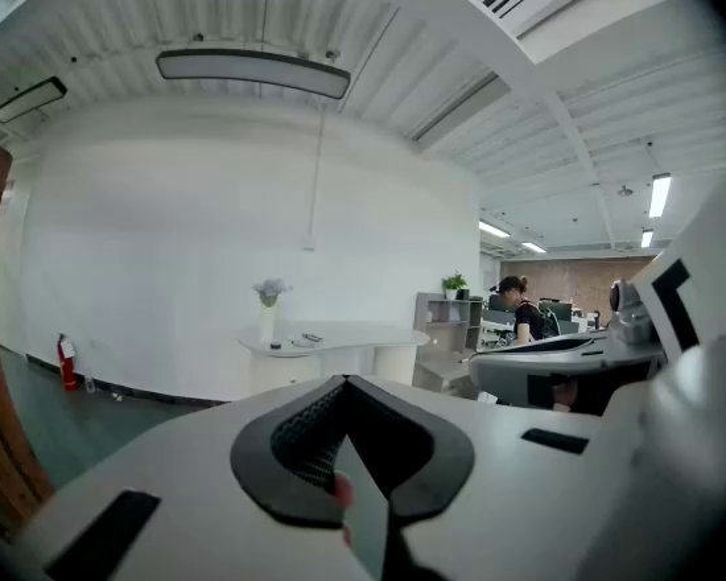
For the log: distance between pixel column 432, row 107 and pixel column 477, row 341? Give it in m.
2.3 m
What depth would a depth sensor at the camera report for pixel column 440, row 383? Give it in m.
1.5 m
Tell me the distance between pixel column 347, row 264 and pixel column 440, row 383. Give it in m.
1.2 m
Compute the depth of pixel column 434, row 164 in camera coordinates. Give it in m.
1.9 m
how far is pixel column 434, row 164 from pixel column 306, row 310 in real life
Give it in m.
2.0 m
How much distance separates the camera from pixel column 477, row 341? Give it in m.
2.1 m
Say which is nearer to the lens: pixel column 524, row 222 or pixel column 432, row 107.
Pixel column 432, row 107
